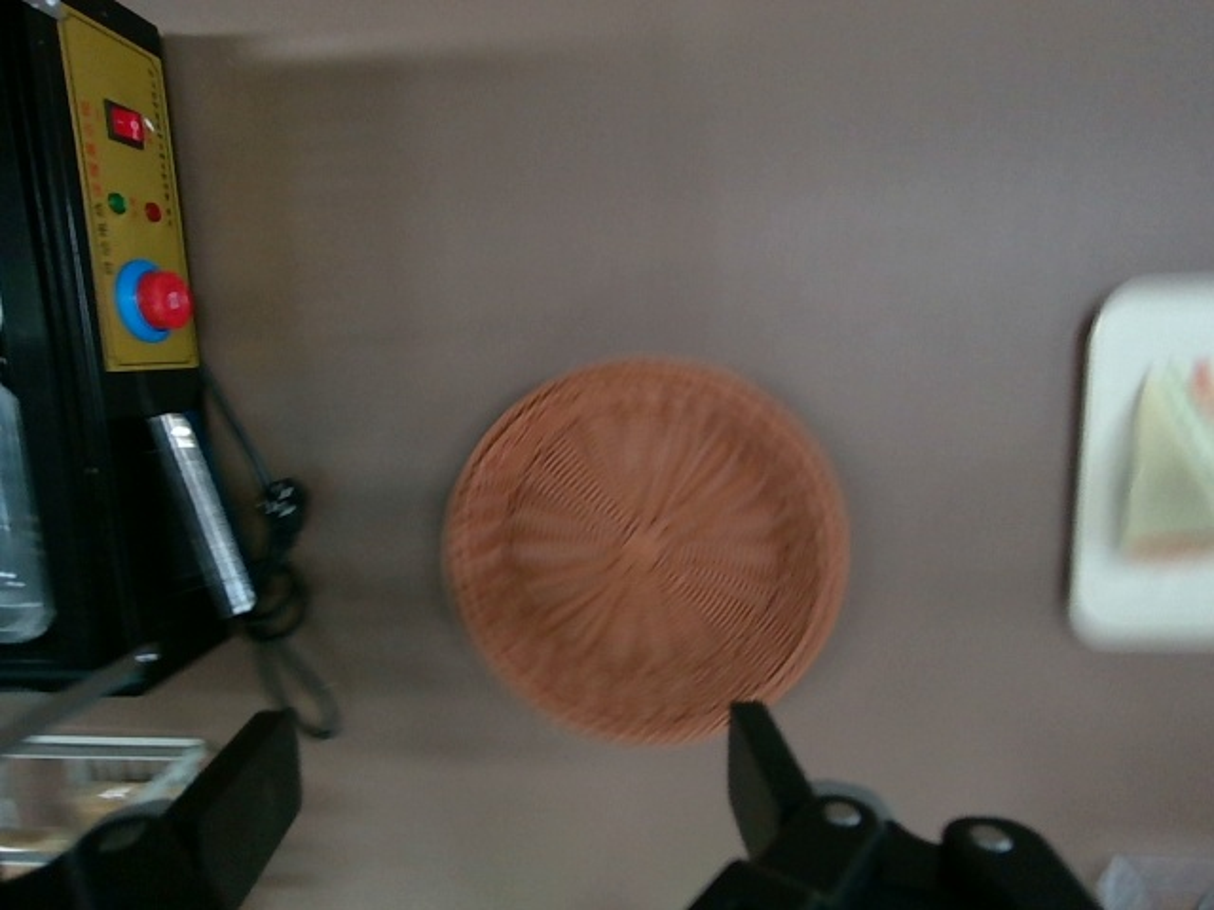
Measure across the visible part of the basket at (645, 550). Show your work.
True span ~ 29.1 cm
Edge pixels: (473, 637), (826, 461)
Span in the image = sqrt((826 - 473)**2 + (637 - 461)**2) = 394 px
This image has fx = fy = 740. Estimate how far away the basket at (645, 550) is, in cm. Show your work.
Distance from the camera = focal length * true span / span in the image = 740 * 29.1 / 394 = 54.7 cm
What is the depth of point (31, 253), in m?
0.46
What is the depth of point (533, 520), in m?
0.59
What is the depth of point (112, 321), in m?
0.50
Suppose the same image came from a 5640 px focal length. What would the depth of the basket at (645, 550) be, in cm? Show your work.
Distance from the camera = focal length * true span / span in the image = 5640 * 29.1 / 394 = 416.6 cm
